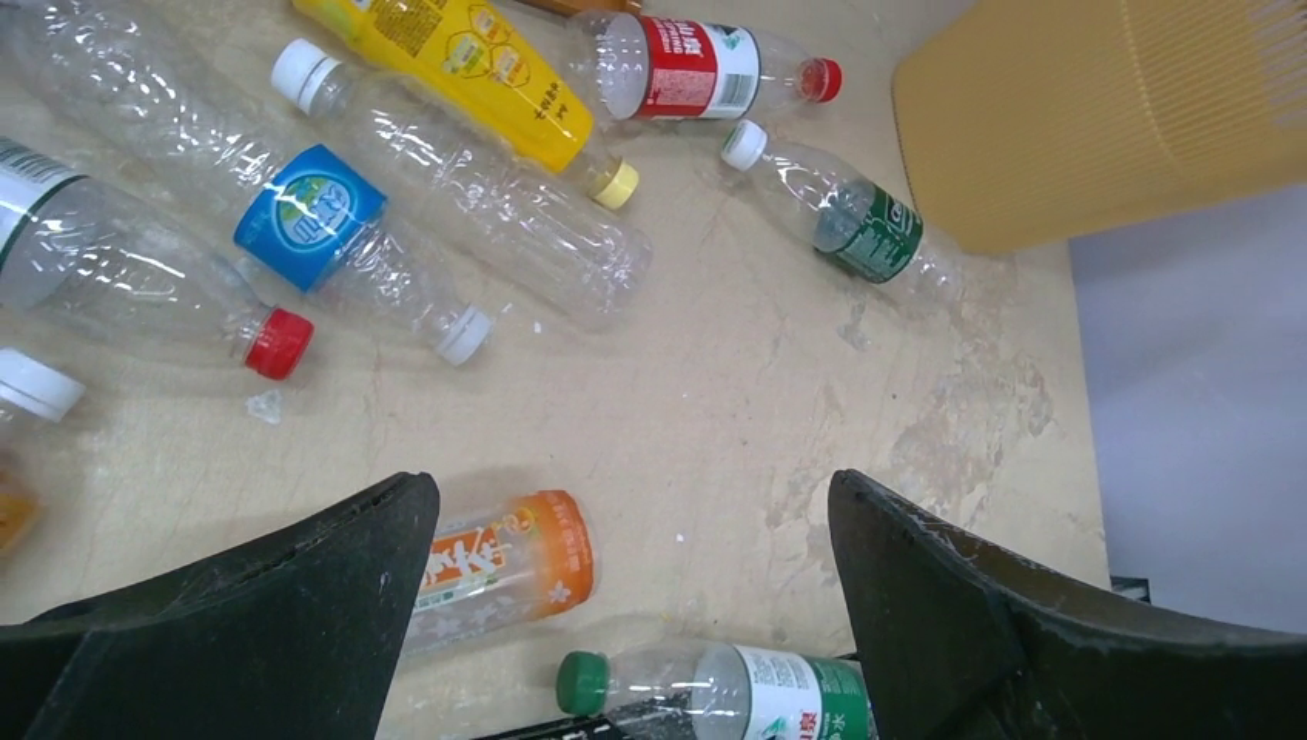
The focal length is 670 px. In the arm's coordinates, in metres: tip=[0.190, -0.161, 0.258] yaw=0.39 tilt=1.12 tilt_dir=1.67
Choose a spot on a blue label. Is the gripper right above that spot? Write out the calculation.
Blue label: pixel (310, 216)
Spot straight below the gripper: (411, 498)
Gap right in the image ~ -0.065 m
Gap up in the image ~ 0.124 m
Image right, in the arm's axes = (cos(yaw), sin(yaw)) = (cos(0.39), sin(0.39)) = (0.925, 0.380)
Image up, in the arm's axes = (-sin(yaw), cos(yaw)) = (-0.380, 0.925)
Move = gap right * image right + gap up * image up = -0.065 * (0.925, 0.380) + 0.124 * (-0.380, 0.925) = (-0.107, 0.090) m
Target = tip + move = (0.190, -0.161) + (-0.107, 0.090) = (0.083, -0.071) m
Distance to move = sqrt((-0.107)**2 + 0.090**2) = 0.140 m
Lined up (within 0.02 m)? 0.140 >= 0.02, so no
